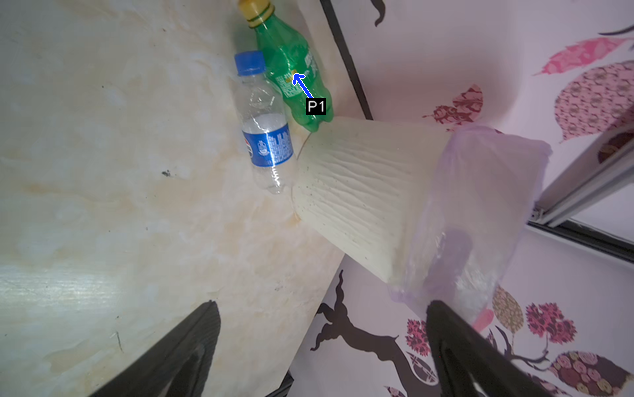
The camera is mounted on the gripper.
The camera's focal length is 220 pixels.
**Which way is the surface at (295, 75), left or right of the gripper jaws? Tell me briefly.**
The surface at (295, 75)? left.

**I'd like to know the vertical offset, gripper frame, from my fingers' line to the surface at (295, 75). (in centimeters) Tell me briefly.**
8.2 cm up in the tool frame.

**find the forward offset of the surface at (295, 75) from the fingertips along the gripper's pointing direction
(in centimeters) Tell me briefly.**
The surface at (295, 75): 21.9 cm.

